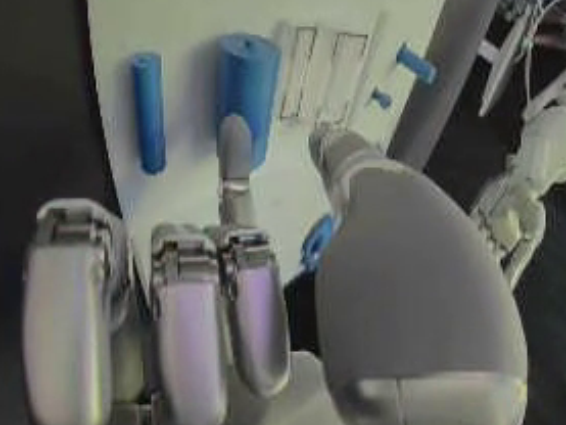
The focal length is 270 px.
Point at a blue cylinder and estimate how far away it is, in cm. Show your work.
Location: (146, 66)
Opposite edges: (145, 53), (152, 171)
Apparent span = sqrt((152 - 145)^2 + (171 - 53)^2) = 118 px
Actual span ≈ 4.9 cm
Distance = focal length * actual span / apparent span = 270 * 4.9 / 118 = 11.2 cm
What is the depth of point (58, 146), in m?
0.10
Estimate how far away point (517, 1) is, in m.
1.04
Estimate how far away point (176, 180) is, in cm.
16.9
